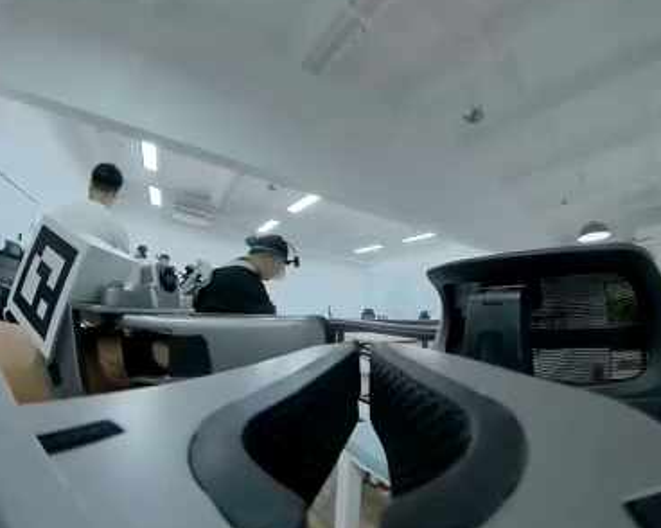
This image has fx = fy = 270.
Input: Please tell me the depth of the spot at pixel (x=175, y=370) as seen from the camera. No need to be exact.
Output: Depth: 7 in.
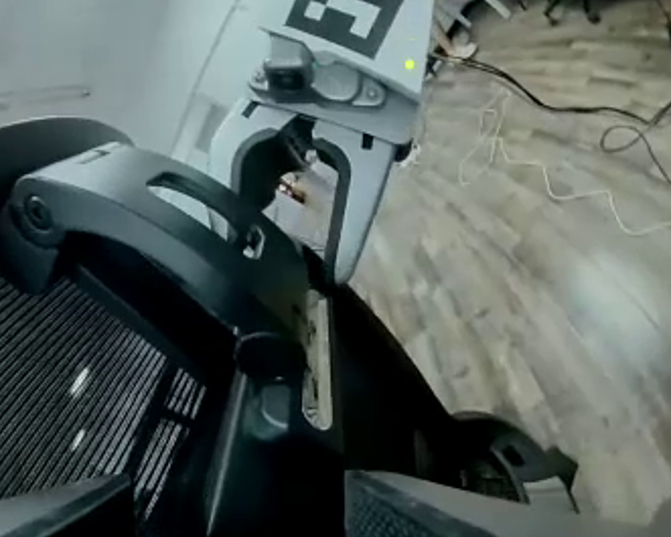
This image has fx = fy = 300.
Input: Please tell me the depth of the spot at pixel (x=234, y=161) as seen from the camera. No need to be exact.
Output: Depth: 7 in.
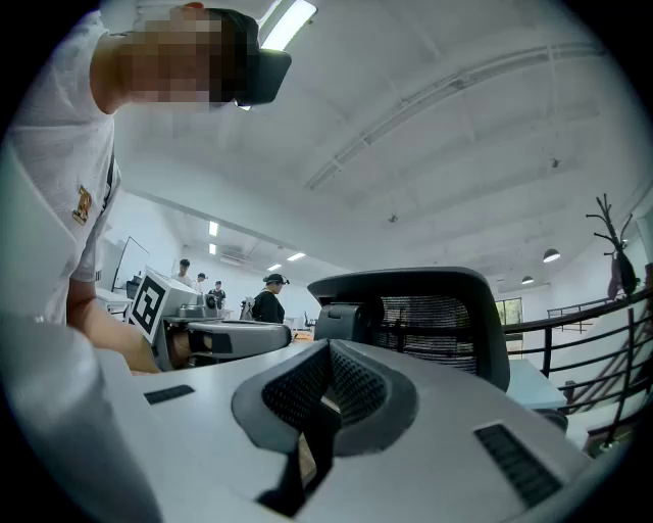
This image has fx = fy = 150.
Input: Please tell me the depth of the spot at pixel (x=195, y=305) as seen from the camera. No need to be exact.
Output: Depth: 7 in.
